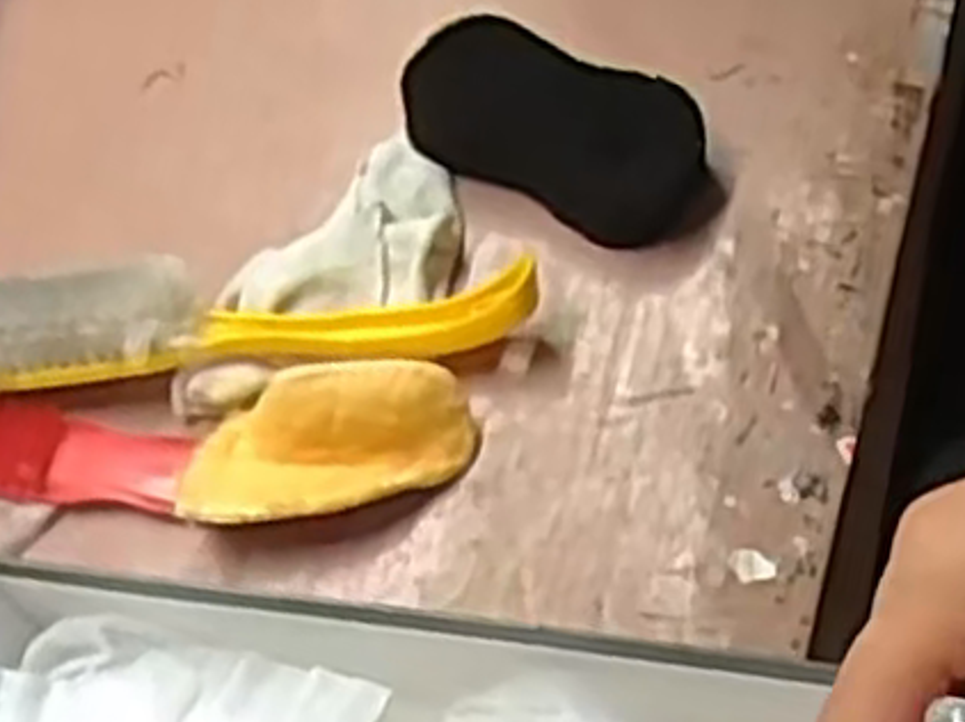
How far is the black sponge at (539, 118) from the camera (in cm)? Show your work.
Opposite edges: (410, 57), (713, 205)
Real size ≈ 13.7 cm
Size in the image = √((713 - 410)² + (205 - 57)²) = 337 px
Focal length ≈ 1560 px
Distance = focal length × real size / size in the image = 1560 × 13.7 / 337 = 63.4 cm
